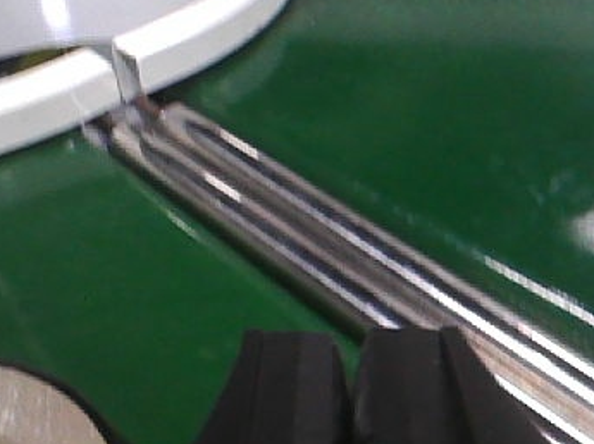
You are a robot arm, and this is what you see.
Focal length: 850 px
Point [284, 169] is at a depth of 598mm.
The camera is separated from point [26, 360] by 474mm.
Point [226, 360] appears at a camera distance of 465mm.
Looking at point [59, 326] and point [345, 83], the camera sits closer to point [59, 326].
The range from the camera to point [40, 267] is 532mm.
In the real scene, point [345, 214] and point [284, 169] are separated by 66mm, point to point.
